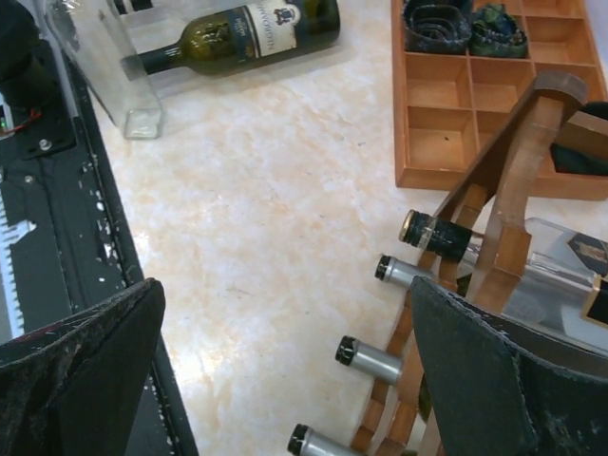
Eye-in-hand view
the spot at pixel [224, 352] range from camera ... 440 millimetres.
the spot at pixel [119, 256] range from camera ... 479 millimetres.
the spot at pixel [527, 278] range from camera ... 286 millimetres.
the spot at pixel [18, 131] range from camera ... 530 millimetres.
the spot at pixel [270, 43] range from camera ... 538 millimetres.
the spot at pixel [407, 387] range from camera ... 298 millimetres.
